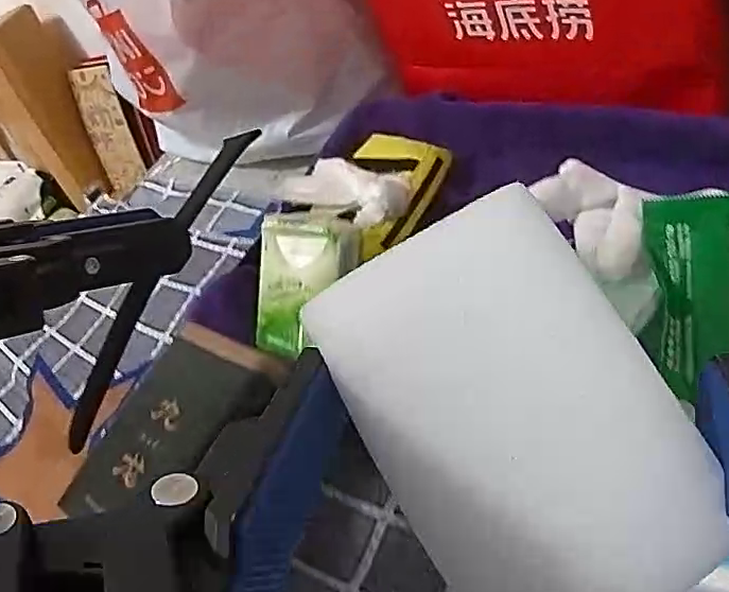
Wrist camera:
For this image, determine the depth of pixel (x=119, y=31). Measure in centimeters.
41.6 cm
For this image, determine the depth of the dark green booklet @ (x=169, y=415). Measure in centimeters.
29.0 cm
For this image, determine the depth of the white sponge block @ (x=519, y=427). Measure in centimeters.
10.6 cm
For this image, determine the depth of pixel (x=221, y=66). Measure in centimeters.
41.8 cm
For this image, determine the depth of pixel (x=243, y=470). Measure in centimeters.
8.9 cm
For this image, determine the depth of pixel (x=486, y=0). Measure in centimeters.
34.4 cm
